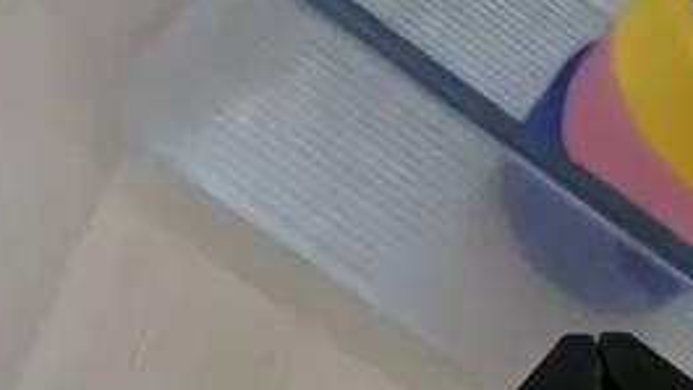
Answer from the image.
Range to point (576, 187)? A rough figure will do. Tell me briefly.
About 20 centimetres.
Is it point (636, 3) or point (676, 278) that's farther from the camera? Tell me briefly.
I think point (676, 278).
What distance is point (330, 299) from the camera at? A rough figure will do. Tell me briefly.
Point (330, 299) sits about 19 centimetres away.
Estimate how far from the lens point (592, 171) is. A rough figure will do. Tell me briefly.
Roughly 19 centimetres.
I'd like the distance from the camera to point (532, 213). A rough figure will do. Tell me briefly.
Point (532, 213) sits about 21 centimetres away.
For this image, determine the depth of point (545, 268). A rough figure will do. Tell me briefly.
About 20 centimetres from the camera.
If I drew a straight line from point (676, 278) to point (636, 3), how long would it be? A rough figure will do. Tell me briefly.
8 centimetres
